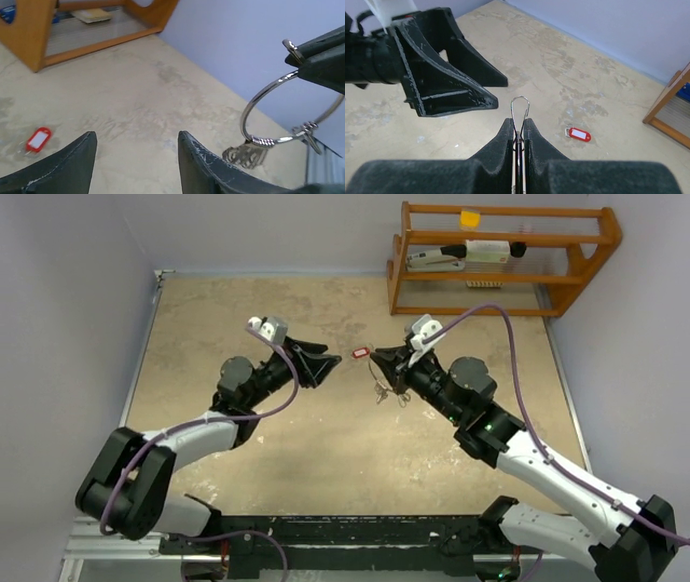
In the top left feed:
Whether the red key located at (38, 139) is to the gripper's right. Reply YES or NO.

NO

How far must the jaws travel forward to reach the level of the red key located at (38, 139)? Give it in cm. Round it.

About 11 centimeters along the axis.

